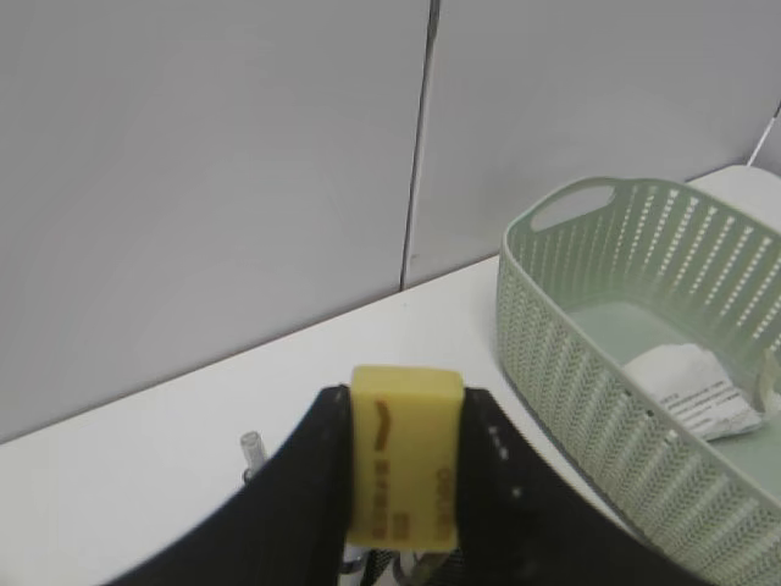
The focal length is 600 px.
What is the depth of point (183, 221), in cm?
27.2
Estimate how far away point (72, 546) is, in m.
0.260
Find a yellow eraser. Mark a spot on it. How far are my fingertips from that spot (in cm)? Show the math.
Where the fingertips would meet: at (401, 430), depth ~ 12.0 cm
Yellow eraser: at (405, 408), depth ~ 10.6 cm
Ahead = object depth - fingertip depth = 10.6 - 12.0 = -1.4 cm
Right of the fingertips ~ 0.0 cm
Down from the fingertips ~ -0.8 cm
Straight-line distance = sqrt(ahead**2 + right**2 + down**2) = sqrt((-1.4)**2 + 0.0**2 + (-0.8)**2) = 1.6 cm
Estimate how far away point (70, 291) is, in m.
0.263
